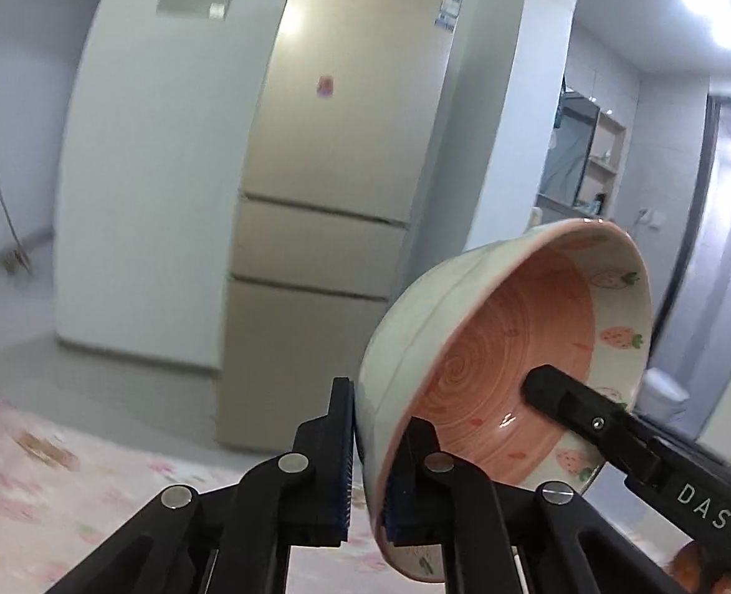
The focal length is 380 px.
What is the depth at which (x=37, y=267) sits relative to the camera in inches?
85.13

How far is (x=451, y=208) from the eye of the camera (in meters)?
1.446

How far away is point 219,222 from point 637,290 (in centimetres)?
160.7

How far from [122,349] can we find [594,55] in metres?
2.982

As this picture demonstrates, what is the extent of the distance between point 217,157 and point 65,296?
3.393 ft

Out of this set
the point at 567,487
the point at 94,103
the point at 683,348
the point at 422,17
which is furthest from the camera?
the point at 683,348

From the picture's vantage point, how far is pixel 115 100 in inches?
47.24

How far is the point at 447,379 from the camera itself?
5.71 inches

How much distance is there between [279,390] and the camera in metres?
1.263

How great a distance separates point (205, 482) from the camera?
1.257 ft

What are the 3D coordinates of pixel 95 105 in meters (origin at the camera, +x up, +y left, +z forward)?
(0.814, 1.157, 1.179)

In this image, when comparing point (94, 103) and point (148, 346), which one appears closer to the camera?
point (94, 103)

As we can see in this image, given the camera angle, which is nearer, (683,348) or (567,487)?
(567,487)

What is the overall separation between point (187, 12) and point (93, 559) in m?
1.775

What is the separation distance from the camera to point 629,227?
1.787m

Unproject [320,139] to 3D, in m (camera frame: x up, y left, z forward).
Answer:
(0.441, 0.127, 1.003)

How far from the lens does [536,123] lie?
1.186 metres

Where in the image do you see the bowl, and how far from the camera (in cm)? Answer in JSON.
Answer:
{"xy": [502, 379], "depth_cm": 14.6}
